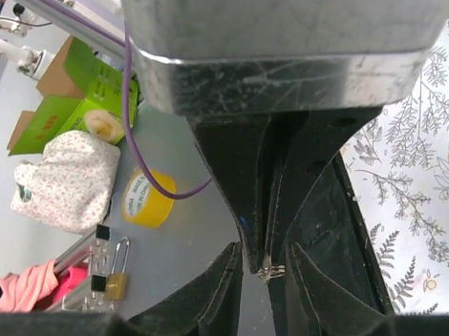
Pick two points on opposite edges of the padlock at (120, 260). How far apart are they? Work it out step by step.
Actual size ~ 11.5 cm
Endpoints: (113, 299), (125, 237)
Size in the image = sqrt((125 - 113)**2 + (299 - 237)**2) = 63 px
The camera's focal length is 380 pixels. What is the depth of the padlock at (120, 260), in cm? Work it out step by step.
Depth = focal length * actual size / size in the image = 380 * 11.5 / 63 = 69.4 cm
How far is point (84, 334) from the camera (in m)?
0.03
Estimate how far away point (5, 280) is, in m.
0.86
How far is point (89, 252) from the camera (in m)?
0.78
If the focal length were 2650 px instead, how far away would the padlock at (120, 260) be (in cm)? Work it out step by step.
Depth = focal length * actual size / size in the image = 2650 * 11.5 / 63 = 483.7 cm
